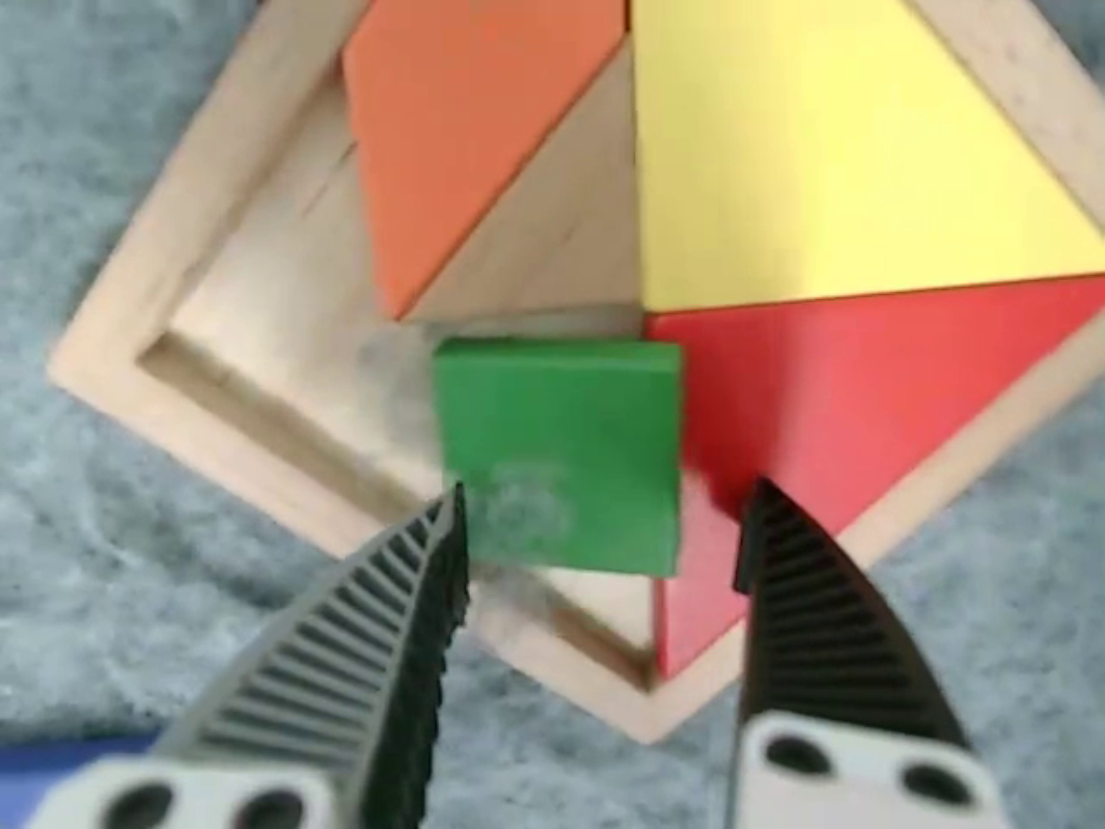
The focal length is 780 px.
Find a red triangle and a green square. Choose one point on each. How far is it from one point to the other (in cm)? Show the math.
Red triangle: at (864, 398), depth ≈ 12.1 cm
Green square: at (556, 449), depth ≈ 11.7 cm
Gap in the image plane ≈ 4.8 cm
Depth gap = 12.1 - 11.7 = 0.4 cm
Total distance = √(gap in the image plane² + depth gap²) = √(4.8² + 0.4²) = 4.8 cm
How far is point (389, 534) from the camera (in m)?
0.11
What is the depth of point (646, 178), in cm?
10.7
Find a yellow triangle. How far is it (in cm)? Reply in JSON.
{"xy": [829, 156], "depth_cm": 10.7}
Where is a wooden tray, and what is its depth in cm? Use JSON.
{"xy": [121, 346], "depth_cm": 11.5}
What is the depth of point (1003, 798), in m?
0.17
